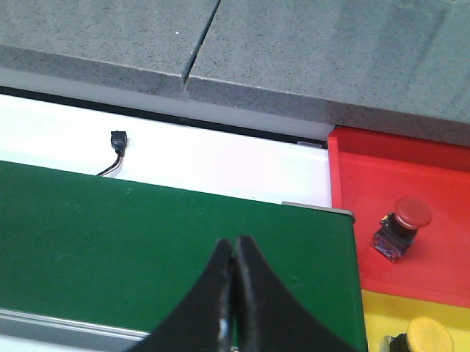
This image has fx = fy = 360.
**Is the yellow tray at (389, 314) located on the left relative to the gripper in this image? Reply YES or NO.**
NO.

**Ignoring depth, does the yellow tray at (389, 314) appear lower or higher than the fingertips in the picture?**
Lower.

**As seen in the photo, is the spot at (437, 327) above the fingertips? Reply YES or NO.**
NO.

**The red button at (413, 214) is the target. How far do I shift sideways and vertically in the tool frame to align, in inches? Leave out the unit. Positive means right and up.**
[+7.3, -4.3]

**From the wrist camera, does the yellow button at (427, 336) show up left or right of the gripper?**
right

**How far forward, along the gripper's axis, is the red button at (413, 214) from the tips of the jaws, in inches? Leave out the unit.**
9.6

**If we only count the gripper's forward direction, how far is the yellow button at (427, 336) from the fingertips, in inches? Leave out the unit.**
5.3

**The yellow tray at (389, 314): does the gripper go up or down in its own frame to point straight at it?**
down

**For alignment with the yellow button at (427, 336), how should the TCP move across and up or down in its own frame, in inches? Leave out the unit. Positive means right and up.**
[+6.1, -6.5]

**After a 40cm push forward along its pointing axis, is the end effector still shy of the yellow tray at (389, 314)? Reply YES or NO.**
NO.

